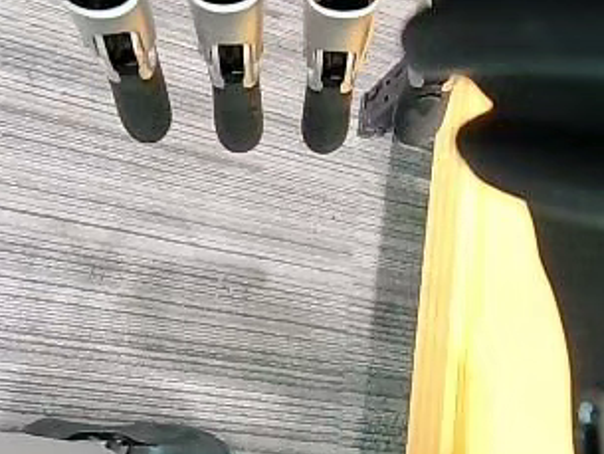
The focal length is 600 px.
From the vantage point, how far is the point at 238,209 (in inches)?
23.91

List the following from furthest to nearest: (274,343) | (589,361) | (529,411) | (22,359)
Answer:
1. (274,343)
2. (22,359)
3. (529,411)
4. (589,361)

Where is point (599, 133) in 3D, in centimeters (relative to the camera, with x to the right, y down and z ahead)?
(2.5, -0.8, 5.1)

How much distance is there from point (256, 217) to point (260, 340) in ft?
0.409

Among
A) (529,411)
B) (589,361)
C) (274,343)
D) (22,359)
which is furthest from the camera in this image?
(274,343)

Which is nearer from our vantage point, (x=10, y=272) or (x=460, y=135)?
(x=460, y=135)

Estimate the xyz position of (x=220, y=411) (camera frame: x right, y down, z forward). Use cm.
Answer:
(-7.7, 17.3, 55.8)

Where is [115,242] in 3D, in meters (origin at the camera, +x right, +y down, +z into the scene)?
(-0.176, 0.015, 0.561)

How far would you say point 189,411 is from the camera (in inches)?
21.58

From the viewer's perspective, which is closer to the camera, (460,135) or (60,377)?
(460,135)

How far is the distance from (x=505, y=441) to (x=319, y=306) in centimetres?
24.4

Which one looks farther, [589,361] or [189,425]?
[189,425]

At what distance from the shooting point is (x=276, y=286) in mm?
602

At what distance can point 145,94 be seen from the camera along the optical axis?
17.0cm

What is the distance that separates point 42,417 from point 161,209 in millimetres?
213

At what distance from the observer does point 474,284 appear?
0.433 m

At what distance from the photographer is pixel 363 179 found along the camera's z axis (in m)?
0.665

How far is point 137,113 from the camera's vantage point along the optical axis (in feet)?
0.589

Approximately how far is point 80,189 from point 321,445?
0.339m

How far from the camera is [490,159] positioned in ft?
0.205

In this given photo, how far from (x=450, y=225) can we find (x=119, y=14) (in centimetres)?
36.1

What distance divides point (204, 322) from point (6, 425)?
188 millimetres

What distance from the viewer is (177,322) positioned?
562 mm
